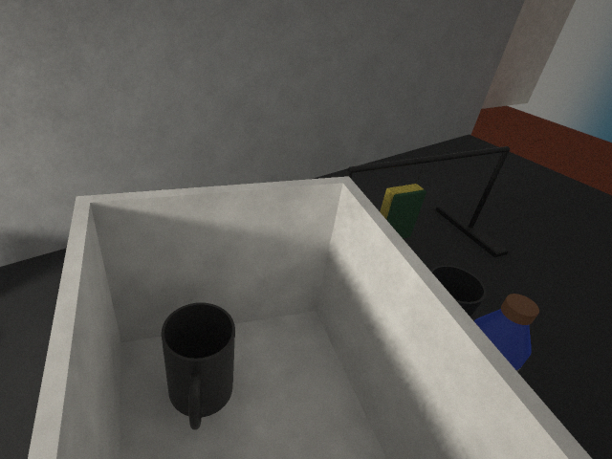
The range from the camera to the mug at column 198, row 341 is 474 mm.
As for the sponge at column 403, row 207 and the surface at column 94, row 372, the farther away is the sponge at column 403, row 207.
The sponge at column 403, row 207 and the mug at column 198, row 341 sit about 378 mm from each other.
Of the surface at column 128, row 370 and the surface at column 260, row 148, the camera is farther from the surface at column 260, row 148.
The camera sees the surface at column 110, row 259 at a depth of 421 mm.
The photo places the surface at column 503, row 220 at a depth of 883 mm.
In this photo, of the surface at column 473, row 410 and the surface at column 474, row 266, the more distant one is the surface at column 474, row 266.
A straight line from the surface at column 128, row 370 to the surface at column 503, row 220 would be 774 mm long.
